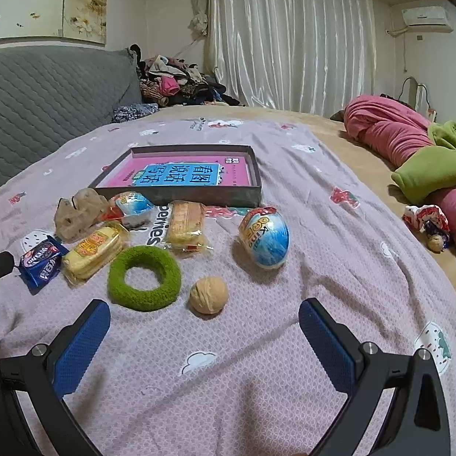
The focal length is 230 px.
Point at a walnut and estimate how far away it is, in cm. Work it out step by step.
Position in the image: (209, 294)
Endpoints: (188, 296), (228, 296)
Span in the image = 228 - 188 = 40 px
Physical span: about 3.4 cm
Distance = focal length * physical span / span in the image = 230 * 3.4 / 40 = 19.6 cm
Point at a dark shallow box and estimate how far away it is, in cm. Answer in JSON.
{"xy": [193, 195], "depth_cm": 35.2}
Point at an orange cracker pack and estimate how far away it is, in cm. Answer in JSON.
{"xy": [186, 223], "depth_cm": 25.7}
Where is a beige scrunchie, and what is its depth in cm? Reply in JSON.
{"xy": [79, 213], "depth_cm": 28.6}
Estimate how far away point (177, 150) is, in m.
0.532
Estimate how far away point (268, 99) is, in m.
2.193
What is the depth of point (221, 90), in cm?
196.1
